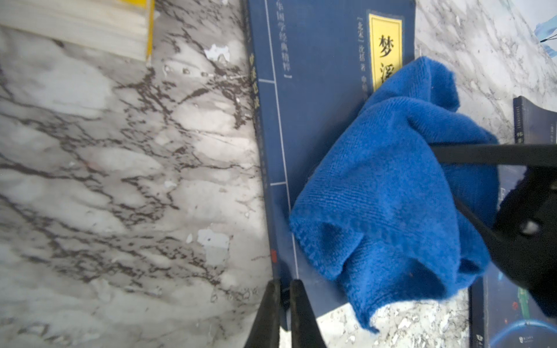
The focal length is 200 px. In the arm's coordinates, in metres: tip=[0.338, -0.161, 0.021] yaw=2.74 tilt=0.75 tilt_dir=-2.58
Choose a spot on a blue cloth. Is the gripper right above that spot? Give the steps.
Blue cloth: pixel (370, 255)
Where the gripper would land: (277, 283)
Error right in the picture: about 0.050 m
Error up in the picture: about 0.010 m
Picture right, in the arm's axes = (cos(yaw), sin(yaw)) = (cos(2.74), sin(2.74)) = (-0.920, 0.391)
Picture up, in the arm's axes = (-sin(yaw), cos(yaw)) = (-0.391, -0.920)
Move = error right * picture right + error up * picture up = 0.050 * (-0.920, 0.391) + 0.010 * (-0.391, -0.920) = (-0.050, 0.010) m
Goal = tip + move = (0.338, -0.161) + (-0.050, 0.010) = (0.288, -0.151) m
Length of the move = sqrt((-0.050)^2 + 0.010^2) = 0.051 m
Lined up (within 0.02 m)? 0.051 >= 0.02, so no
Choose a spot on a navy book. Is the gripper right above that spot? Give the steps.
Navy book: pixel (325, 50)
Where the gripper would land: (277, 283)
Error right in the picture: about 0.029 m
Error up in the picture: about 0.124 m
Picture right, in the arm's axes = (cos(yaw), sin(yaw)) = (cos(2.74), sin(2.74)) = (-0.920, 0.391)
Picture up, in the arm's axes = (-sin(yaw), cos(yaw)) = (-0.391, -0.920)
Move = error right * picture right + error up * picture up = 0.029 * (-0.920, 0.391) + 0.124 * (-0.391, -0.920) = (-0.075, -0.103) m
Goal = tip + move = (0.338, -0.161) + (-0.075, -0.103) = (0.263, -0.264) m
Length of the move = sqrt((-0.075)^2 + (-0.103)^2) = 0.127 m
Lined up (within 0.02 m)? 0.127 >= 0.02, so no
